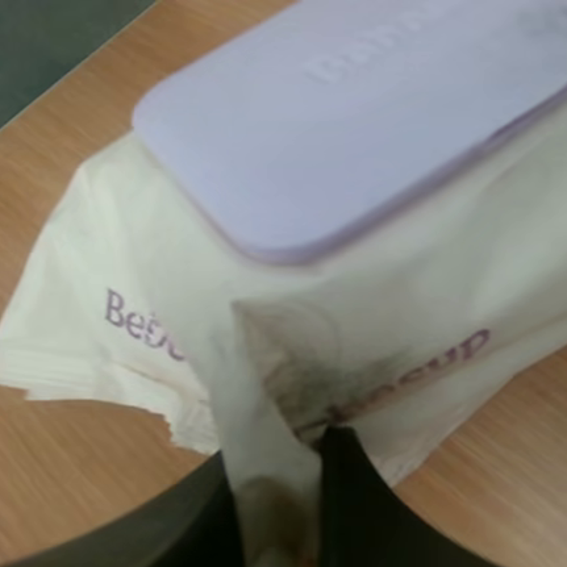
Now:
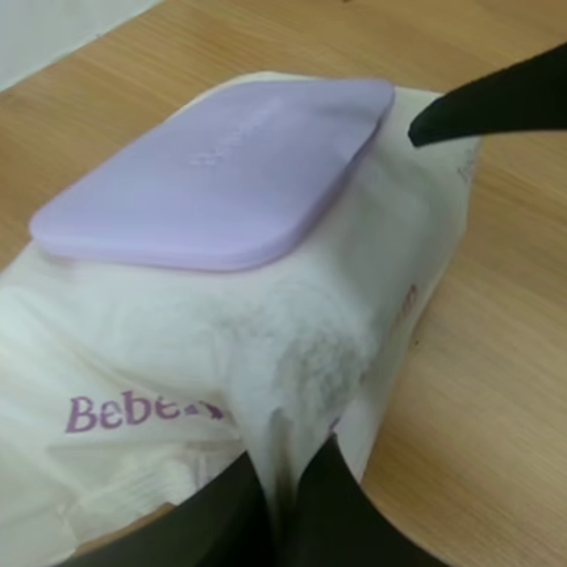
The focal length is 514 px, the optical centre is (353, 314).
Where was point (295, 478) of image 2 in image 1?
on the gripper
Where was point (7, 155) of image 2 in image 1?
[202, 38]
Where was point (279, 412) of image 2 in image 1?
moved
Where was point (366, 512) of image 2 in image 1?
on the gripper
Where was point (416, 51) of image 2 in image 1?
out of view
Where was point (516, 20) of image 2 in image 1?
out of view
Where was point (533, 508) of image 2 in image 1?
out of view
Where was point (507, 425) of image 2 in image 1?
out of view
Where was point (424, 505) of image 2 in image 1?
out of view
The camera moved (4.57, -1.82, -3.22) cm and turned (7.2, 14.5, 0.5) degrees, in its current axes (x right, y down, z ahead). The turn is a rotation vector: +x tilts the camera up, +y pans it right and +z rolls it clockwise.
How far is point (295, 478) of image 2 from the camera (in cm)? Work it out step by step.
In image 1: it moves with the camera, so can't triangulate
Estimated depth ≈ 9.0 cm
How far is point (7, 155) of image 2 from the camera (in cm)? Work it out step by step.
In image 1: (202, 38)
Lens distortion: too large to triangulate
Estimated depth ≈ 26.0 cm
